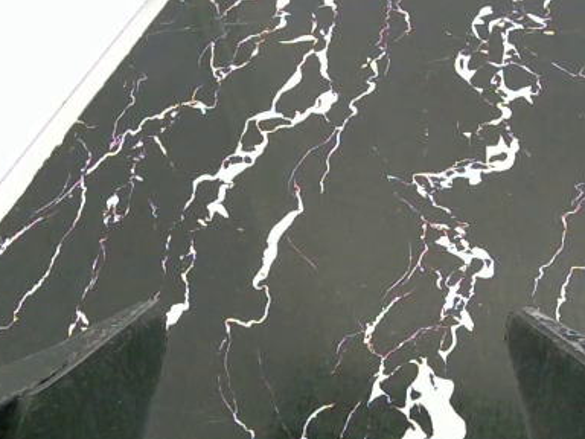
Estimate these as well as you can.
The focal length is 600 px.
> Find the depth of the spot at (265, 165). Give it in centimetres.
32.6cm
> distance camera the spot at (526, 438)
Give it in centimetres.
21.8cm
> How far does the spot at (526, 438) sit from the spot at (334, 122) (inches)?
7.7in
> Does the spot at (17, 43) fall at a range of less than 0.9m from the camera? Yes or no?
Yes
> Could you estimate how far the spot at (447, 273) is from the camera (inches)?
10.6in
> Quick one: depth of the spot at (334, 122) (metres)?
0.340m
